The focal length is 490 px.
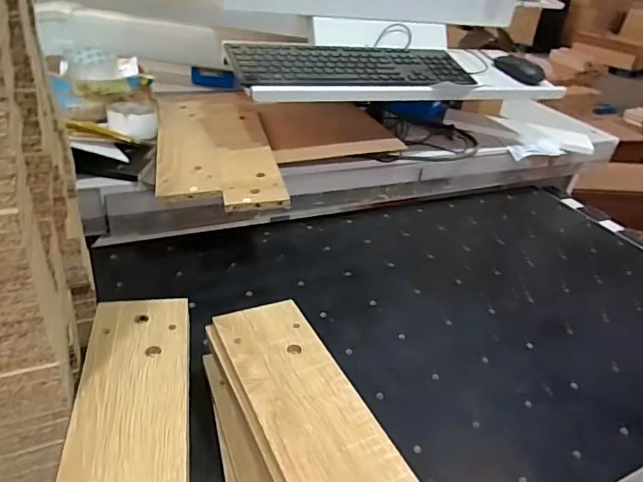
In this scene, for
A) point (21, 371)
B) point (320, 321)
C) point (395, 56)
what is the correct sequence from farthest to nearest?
point (395, 56)
point (320, 321)
point (21, 371)

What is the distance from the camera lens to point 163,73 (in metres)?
1.070

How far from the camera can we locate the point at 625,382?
25.47 inches

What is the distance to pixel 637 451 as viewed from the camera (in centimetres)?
55.4

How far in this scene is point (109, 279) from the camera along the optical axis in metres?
0.693

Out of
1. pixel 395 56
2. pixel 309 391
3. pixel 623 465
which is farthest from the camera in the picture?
pixel 395 56

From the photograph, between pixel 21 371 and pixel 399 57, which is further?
pixel 399 57

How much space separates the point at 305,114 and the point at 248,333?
1.850 ft

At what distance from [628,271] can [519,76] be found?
1.369ft

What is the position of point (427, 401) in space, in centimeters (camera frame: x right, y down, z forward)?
(12.7, 19.3, 58.5)

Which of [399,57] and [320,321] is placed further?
[399,57]

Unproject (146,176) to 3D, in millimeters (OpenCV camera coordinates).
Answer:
(-258, -96, 721)

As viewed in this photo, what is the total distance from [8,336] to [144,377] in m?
0.122

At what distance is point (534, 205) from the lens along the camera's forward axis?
3.473 ft

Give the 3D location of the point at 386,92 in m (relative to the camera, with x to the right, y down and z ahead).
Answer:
(0.106, -0.244, 0.803)

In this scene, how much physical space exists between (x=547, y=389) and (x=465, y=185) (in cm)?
50.9

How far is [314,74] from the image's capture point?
2.536ft

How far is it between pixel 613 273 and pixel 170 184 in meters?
0.758

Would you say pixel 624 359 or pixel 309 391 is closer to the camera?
pixel 309 391

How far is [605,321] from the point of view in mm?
751

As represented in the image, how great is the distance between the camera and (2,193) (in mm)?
309

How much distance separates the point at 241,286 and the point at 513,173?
694 millimetres

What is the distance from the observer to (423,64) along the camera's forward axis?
86.5 centimetres
